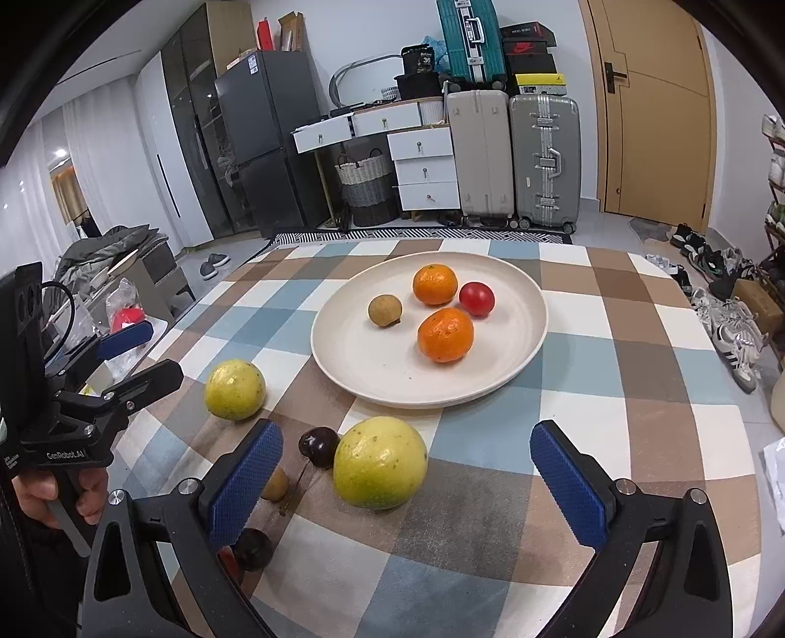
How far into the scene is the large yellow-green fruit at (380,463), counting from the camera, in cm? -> approximately 13.1cm
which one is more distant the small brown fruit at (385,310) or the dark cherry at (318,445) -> the small brown fruit
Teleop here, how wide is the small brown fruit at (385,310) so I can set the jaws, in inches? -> approximately 1.3in
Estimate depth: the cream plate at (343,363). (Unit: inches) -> approximately 9.5in
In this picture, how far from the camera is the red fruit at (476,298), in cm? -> approximately 24.2cm
